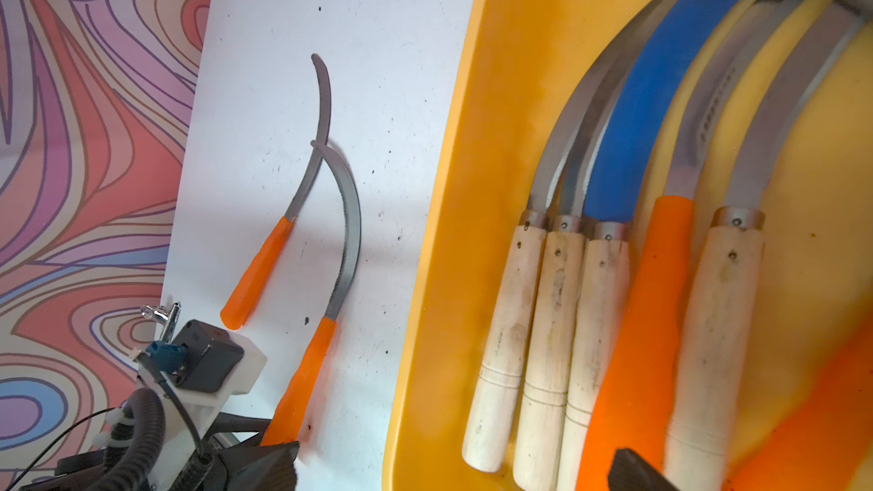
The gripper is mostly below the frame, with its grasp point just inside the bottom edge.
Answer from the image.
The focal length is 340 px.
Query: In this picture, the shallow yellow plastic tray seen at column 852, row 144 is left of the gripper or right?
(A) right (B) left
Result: (A) right
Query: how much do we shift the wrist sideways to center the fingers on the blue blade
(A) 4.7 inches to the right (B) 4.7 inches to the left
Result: (A) 4.7 inches to the right
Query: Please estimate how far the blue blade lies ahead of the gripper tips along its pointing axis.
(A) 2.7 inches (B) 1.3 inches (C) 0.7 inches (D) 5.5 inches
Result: (D) 5.5 inches
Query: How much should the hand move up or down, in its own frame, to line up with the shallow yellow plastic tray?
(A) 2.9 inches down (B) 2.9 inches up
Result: (B) 2.9 inches up
